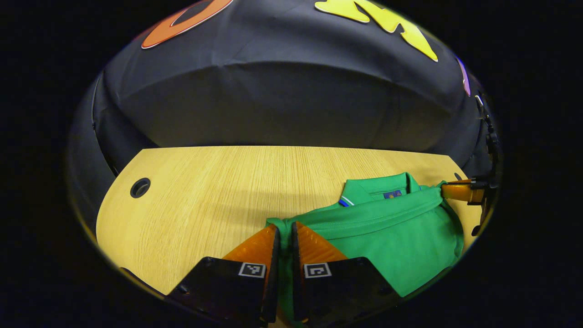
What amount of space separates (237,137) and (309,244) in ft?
0.770

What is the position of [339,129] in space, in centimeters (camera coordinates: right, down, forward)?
(9.0, -8.3, 25.5)

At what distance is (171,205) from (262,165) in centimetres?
16.0

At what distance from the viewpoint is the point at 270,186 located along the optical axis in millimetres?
193

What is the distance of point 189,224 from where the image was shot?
133mm

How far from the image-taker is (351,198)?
17.1cm

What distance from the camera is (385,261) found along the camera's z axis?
0.341 ft

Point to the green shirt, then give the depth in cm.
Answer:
(401, 241), 12.0 cm

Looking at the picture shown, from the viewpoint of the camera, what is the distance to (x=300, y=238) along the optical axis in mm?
110

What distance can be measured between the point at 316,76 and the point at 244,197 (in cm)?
22.3

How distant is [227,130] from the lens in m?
0.242

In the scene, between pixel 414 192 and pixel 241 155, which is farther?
pixel 241 155

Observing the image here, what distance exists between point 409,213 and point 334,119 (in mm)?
214

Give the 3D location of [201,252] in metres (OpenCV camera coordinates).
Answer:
(-0.097, 0.102, 0.109)

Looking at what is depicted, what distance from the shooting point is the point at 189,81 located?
15.6cm

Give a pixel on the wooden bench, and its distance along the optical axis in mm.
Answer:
(205, 196), 170 mm

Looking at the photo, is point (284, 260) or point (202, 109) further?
point (202, 109)

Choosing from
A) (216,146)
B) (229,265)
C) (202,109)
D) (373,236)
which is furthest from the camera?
(216,146)

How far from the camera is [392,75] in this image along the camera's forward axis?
0.164 m
